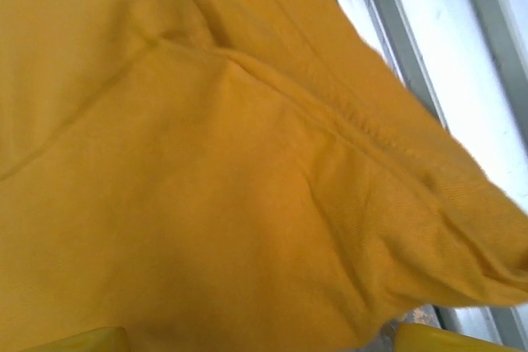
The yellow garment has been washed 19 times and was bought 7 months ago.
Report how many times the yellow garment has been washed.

19 times

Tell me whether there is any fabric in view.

Yes, there is fabric in view.

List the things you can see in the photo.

I can see a mustard-yellow cloth garment, a ridged silvery-grey surface behind it, and two yellow gripper fingertips at the bottom edge.

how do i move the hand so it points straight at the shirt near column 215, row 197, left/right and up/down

15 millimetres to the left / 28 millimetres up.

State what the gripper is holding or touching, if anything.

The gripper doesn't clearly appear to be holding anything, though cloth is right in front of its fingers.

